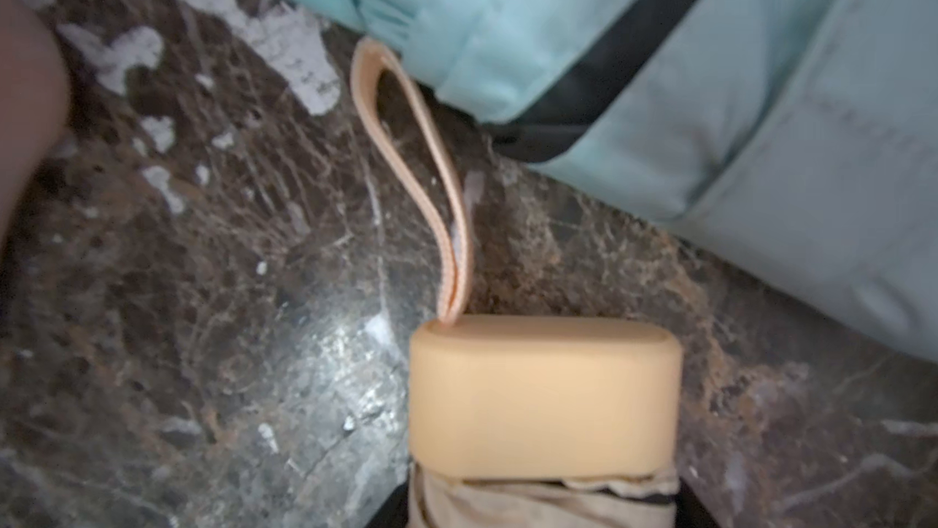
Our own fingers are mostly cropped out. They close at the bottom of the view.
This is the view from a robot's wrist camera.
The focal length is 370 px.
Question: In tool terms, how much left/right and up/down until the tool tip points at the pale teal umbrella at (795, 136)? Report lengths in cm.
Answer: 3.3cm to the right and 8.3cm up

